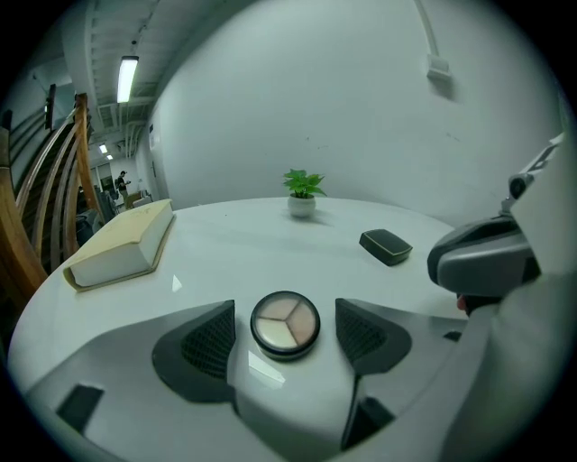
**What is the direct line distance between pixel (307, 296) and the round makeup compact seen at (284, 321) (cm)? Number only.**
5.5

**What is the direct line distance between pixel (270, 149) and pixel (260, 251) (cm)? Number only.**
68.4

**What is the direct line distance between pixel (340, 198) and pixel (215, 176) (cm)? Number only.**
100.1

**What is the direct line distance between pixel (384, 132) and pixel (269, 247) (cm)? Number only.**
60.1

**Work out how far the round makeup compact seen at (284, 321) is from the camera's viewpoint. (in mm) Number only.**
79

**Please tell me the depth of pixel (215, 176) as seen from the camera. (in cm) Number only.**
103.0

